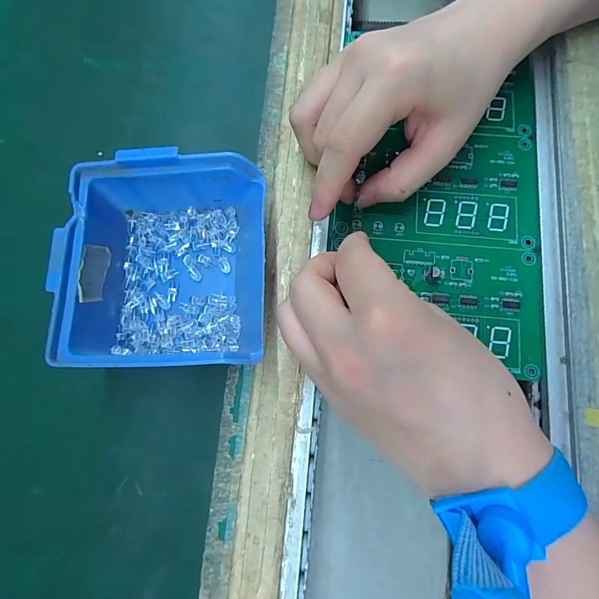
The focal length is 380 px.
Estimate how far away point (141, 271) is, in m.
0.171
